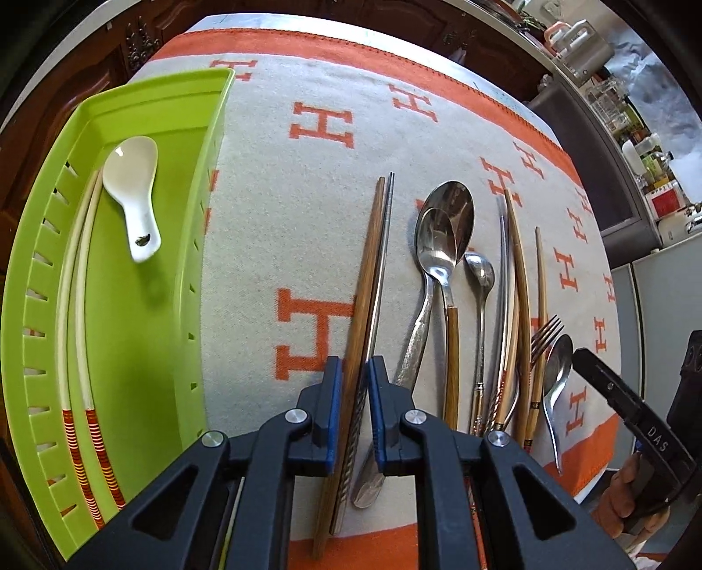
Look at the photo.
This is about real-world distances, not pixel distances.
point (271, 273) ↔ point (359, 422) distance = 3.5 in
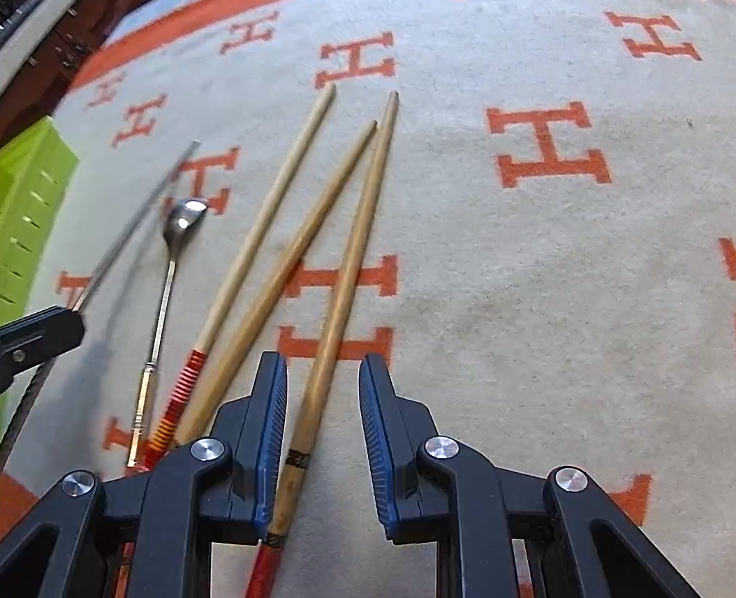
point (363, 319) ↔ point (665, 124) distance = 6.2 in
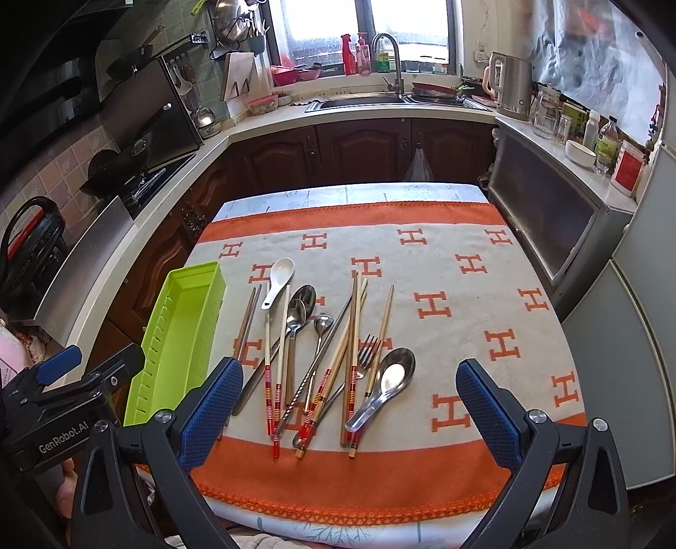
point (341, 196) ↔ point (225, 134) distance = 27.7 in
